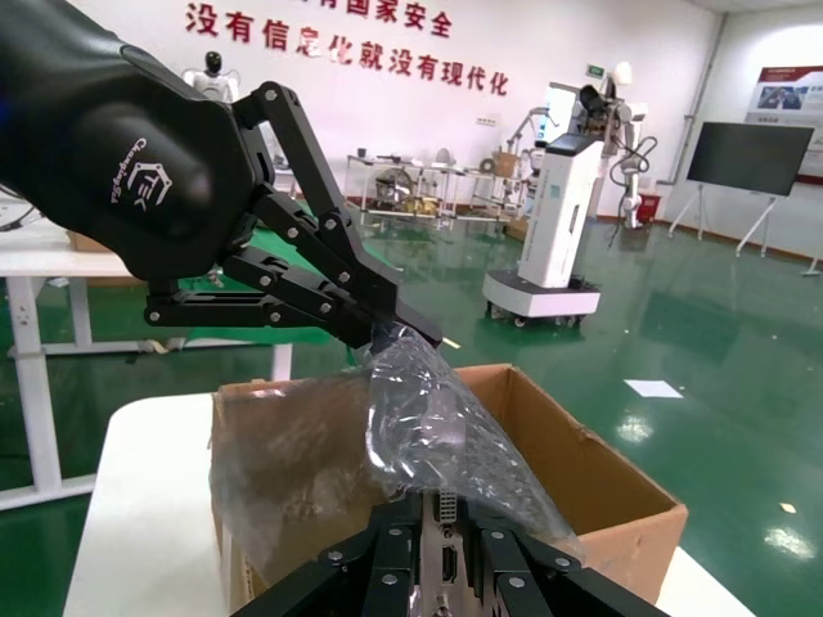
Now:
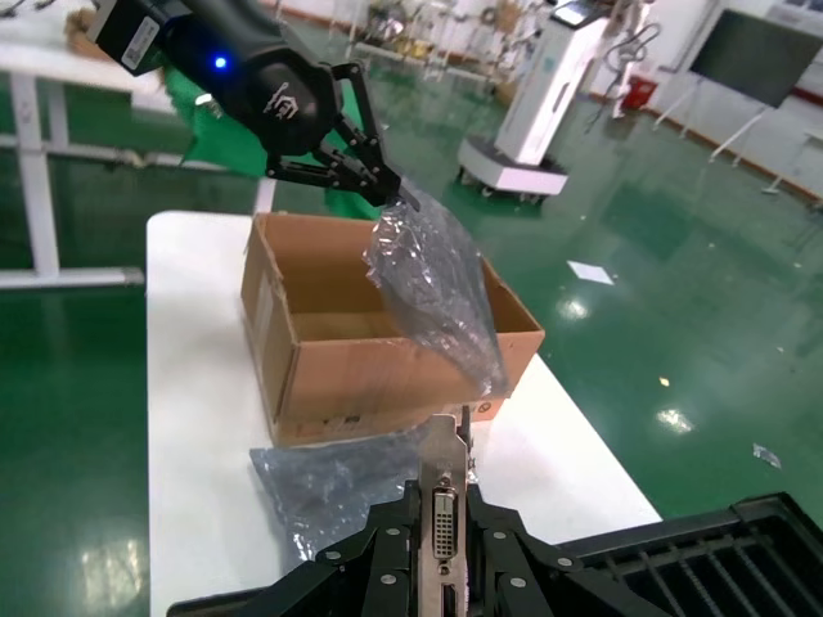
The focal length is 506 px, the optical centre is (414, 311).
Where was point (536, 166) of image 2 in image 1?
[565, 288]
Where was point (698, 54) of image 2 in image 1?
[691, 164]
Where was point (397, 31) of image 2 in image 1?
[405, 194]
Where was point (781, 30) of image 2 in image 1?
[765, 128]
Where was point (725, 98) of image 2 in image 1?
[732, 196]
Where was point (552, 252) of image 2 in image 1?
[602, 373]
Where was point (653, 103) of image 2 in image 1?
[661, 214]
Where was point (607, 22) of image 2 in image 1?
[603, 144]
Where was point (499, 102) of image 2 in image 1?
[512, 237]
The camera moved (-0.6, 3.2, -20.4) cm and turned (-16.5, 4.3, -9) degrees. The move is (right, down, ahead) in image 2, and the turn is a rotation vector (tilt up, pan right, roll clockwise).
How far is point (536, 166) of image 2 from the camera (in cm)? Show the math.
Match in image 1: (565, 288)
Lens distortion: small
With the camera's turn undone = (565, 288) rotated by (16.5, -4.3, 9) degrees = (544, 161)
Disparity in x = 544 - 536 = 8 px, too small to triangulate
Estimated depth ≈ 332.1 cm
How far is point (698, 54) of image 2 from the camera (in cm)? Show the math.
Match in image 1: (691, 164)
Lens distortion: small
With the camera's turn undone = (691, 164) rotated by (16.5, -4.3, 9) degrees = (706, 47)
Disparity in x = 706 - 698 = 8 px, too small to triangulate
Estimated depth ≈ 627.1 cm
